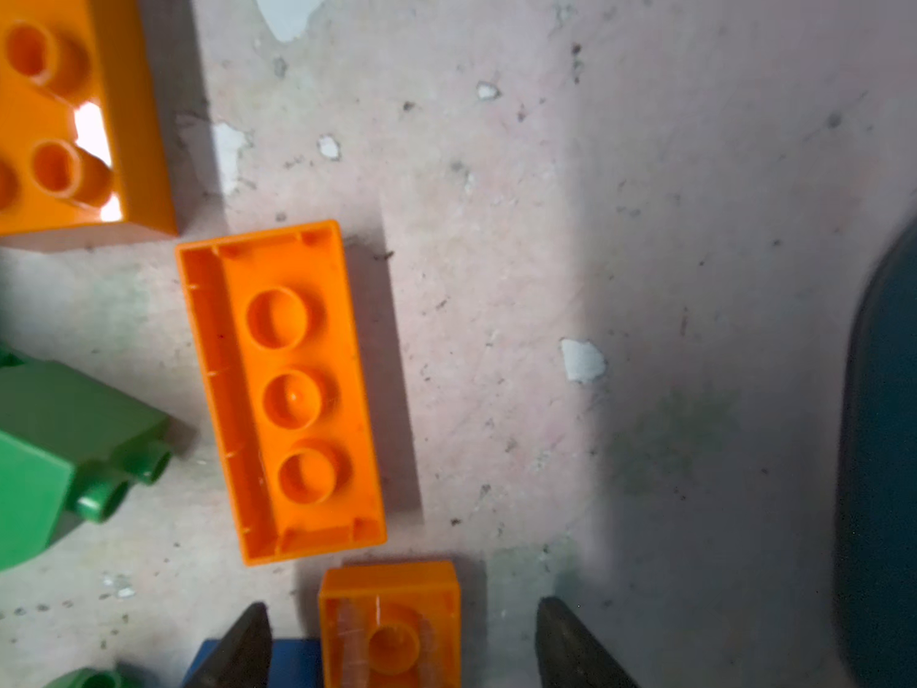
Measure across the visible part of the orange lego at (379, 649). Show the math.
Real size ≈ 3.2 cm
Edges: (322, 649), (459, 649)
Apparent size = 459 - 322 = 137 px
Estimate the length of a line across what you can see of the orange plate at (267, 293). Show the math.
Real size ≈ 3.2 cm
Edges: (210, 406), (363, 381)
Apparent size = √((363 - 210)² + (406 - 381)²) = 155 px
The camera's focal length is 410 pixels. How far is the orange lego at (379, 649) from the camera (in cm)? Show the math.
Distance = focal length × real size / apparent size = 410 × 3.2 / 137 = 9.6 cm
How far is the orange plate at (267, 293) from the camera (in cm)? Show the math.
Distance = focal length × real size / apparent size = 410 × 3.2 / 155 = 8.5 cm
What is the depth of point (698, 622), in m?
0.114
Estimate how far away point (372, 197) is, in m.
0.092
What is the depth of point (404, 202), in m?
0.092
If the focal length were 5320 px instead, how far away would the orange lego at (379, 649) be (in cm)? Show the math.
Distance = focal length × real size / apparent size = 5320 × 3.2 / 137 = 124.3 cm
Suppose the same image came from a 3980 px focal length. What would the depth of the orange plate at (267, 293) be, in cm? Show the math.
Distance = focal length × real size / apparent size = 3980 × 3.2 / 155 = 82.2 cm
